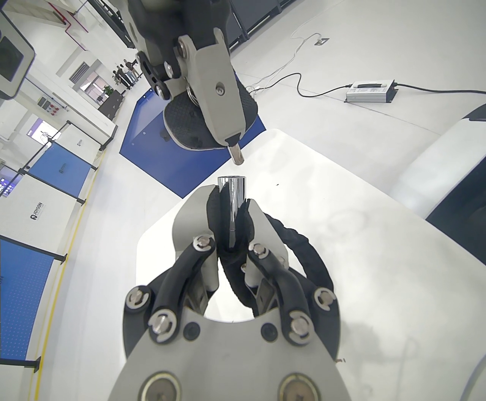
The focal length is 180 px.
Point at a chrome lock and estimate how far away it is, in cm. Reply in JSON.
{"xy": [231, 197], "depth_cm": 12.2}
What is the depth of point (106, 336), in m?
1.334
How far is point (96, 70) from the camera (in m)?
5.336
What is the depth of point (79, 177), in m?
3.975
